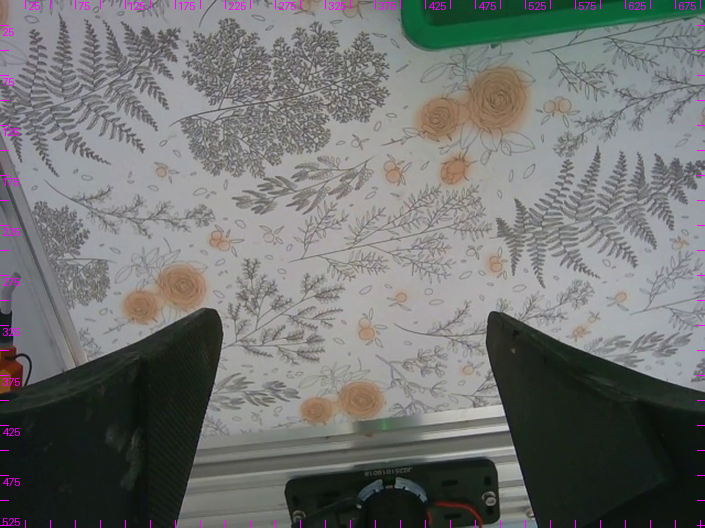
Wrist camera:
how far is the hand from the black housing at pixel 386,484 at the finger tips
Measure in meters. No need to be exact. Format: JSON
{"value_m": 0.31}
